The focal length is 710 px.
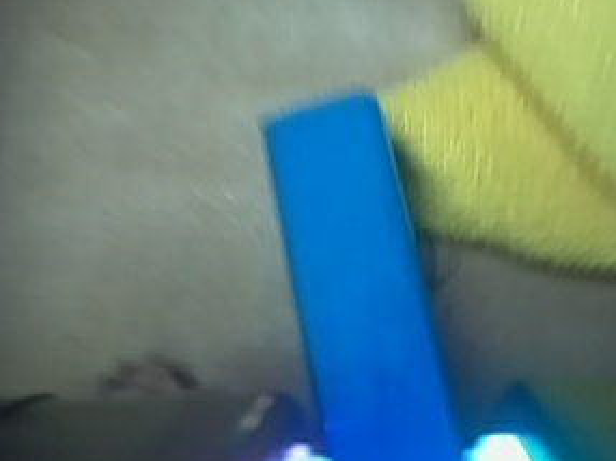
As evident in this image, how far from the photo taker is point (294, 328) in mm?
114

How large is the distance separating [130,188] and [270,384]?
0.04 meters

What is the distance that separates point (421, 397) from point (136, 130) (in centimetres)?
6.6

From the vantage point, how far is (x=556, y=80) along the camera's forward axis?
0.10 meters

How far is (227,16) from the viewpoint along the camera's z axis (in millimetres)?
121

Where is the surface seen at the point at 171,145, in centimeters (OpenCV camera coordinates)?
(-2.3, -1.4, 11.9)

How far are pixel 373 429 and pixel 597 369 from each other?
0.04 meters

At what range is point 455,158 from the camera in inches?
4.05

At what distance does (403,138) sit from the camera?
4.10 inches

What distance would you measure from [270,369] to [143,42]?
59 mm

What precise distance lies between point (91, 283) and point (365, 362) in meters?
0.05

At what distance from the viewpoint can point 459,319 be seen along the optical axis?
0.365 ft

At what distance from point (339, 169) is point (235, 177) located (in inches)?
1.36

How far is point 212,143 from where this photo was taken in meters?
0.12

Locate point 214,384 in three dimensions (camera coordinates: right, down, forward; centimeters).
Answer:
(-1.5, 2.4, 11.4)

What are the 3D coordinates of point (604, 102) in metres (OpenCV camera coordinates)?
(0.040, -0.017, 0.093)

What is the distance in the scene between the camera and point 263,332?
11.4 cm

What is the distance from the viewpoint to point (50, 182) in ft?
0.39
